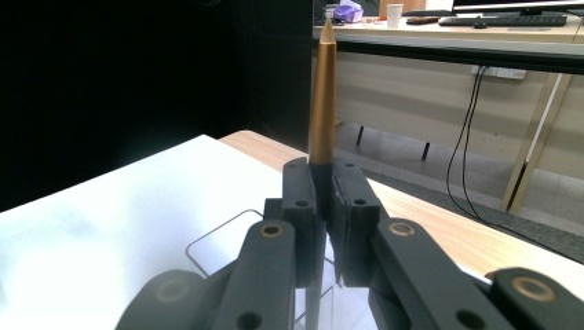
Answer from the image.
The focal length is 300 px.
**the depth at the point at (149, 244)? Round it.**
Approx. 35 cm

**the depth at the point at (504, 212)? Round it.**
Approx. 131 cm

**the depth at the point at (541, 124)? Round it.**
Approx. 110 cm

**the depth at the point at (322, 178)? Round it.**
Approx. 10 cm

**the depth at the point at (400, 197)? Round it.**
Approx. 43 cm

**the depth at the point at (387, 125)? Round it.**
Approx. 154 cm

